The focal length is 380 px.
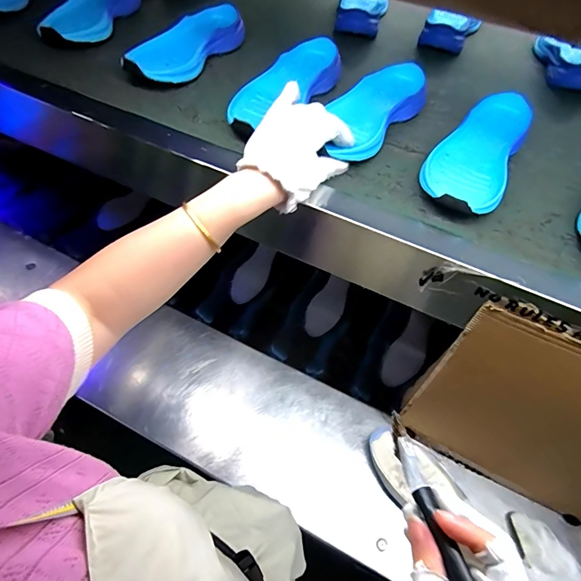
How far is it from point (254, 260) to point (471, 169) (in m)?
0.547

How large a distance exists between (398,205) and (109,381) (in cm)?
61.7

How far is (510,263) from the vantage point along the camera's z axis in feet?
1.284

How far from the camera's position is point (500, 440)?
2.059 feet

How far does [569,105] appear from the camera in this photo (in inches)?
24.05

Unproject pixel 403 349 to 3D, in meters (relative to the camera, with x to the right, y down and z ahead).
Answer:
(0.243, 0.126, 0.817)

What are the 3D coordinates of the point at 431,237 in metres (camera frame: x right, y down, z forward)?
(0.153, -0.058, 0.410)

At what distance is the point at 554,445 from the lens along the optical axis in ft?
1.914

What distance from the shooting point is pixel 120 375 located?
73.5 cm

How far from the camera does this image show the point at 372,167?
470mm

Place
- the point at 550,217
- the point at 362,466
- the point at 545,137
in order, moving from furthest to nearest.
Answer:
the point at 362,466 → the point at 545,137 → the point at 550,217

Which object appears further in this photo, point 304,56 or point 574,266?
point 304,56

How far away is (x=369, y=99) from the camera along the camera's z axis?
523 millimetres

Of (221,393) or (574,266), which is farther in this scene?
(221,393)

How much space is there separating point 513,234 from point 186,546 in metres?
0.424

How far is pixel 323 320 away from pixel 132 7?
0.707 m

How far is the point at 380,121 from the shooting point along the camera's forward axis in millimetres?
489

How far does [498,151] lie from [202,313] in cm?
65.4

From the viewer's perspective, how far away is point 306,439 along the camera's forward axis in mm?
694

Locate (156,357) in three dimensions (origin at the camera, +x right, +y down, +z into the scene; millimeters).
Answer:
(-268, 134, 760)

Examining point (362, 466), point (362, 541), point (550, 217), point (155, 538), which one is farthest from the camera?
point (362, 466)

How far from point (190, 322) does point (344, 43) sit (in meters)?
0.620
